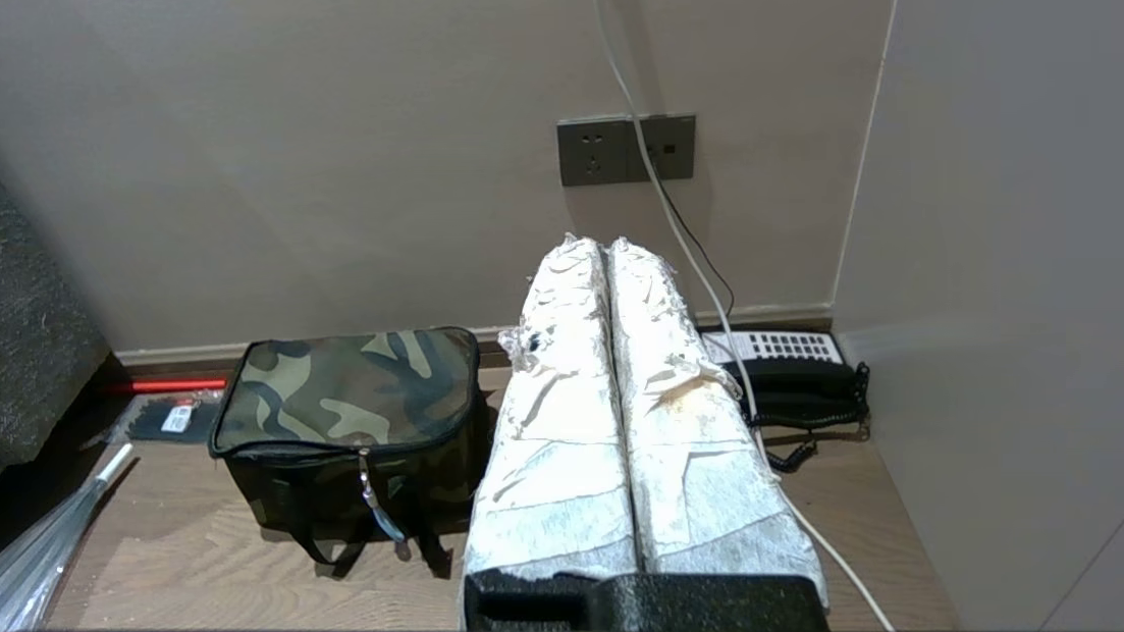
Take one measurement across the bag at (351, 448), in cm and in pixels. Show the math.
Actual size ≈ 27.8 cm
Endpoints: (343, 336), (359, 552)
Size in the image = √((359 - 343)² + (552 - 336)²) = 217 px
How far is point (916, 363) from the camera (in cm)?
75.5
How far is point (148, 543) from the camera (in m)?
0.87
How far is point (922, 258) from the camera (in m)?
0.72
